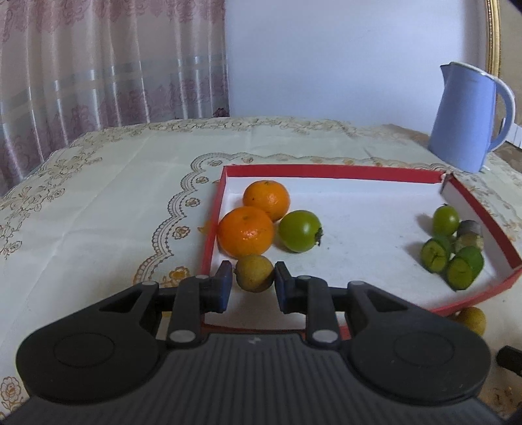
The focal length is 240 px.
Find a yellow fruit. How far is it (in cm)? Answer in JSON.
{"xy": [254, 273], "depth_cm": 12.9}
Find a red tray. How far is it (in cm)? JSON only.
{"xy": [327, 170], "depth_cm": 26.9}
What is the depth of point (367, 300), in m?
0.077
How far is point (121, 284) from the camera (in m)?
0.171
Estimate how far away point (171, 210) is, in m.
0.256
